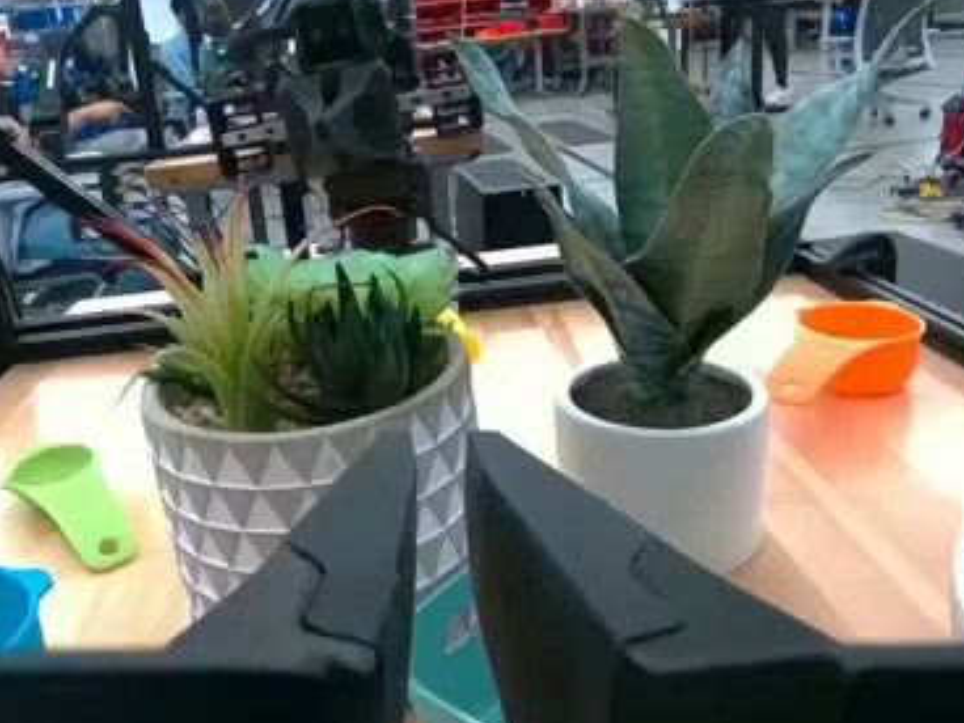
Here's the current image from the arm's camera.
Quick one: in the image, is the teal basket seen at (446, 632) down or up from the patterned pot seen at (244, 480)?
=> down
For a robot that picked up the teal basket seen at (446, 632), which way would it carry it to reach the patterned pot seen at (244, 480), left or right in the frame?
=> left
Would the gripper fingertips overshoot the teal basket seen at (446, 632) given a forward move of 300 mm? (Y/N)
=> Y
